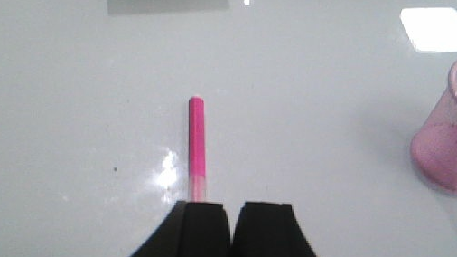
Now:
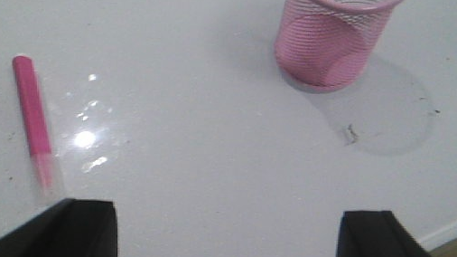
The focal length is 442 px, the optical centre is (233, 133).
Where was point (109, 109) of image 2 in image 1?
[256, 158]
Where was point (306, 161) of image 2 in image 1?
[425, 254]
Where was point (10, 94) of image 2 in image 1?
[180, 125]
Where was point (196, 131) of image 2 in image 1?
[326, 197]
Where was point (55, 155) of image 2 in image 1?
[205, 183]
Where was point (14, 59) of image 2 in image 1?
[192, 98]
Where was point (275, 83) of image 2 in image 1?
[406, 176]
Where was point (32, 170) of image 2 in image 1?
[185, 190]
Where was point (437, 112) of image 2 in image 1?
out of view
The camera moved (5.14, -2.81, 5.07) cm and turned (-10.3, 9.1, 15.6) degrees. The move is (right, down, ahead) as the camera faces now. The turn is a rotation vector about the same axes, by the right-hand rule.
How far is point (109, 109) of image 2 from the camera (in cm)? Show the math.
Match in image 1: (256, 158)
Lens distortion: small
With the camera's turn undone = (256, 158) rotated by (10.3, -9.1, -15.6) degrees = (181, 81)
Shift in x = 181 - 109 = 72 px
Pixels from centre = 181 - 233 = -52 px
Depth = (focal length · move right - pixels from centre · move ahead) / shift = (442 · 5.14 - (-52) · 5.07) / 72 = (2271.88 - (-263.64)) / 72 = 2535.52 / 72 = 35.2 cm
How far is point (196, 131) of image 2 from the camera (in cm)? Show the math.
Match in image 1: (326, 197)
Lens distortion: small
With the camera's turn undone = (326, 197) rotated by (10.3, -9.1, -15.6) degrees = (258, 100)
Shift in x = 258 - 196 = 62 px
Pixels from centre = 258 - 233 = 25 px
Depth = (focal length · move right - pixels from centre · move ahead) / shift = (442 · 5.14 - 25 · 5.07) / 62 = (2271.88 - 126.75) / 62 = 2145.13 / 62 = 34.6 cm
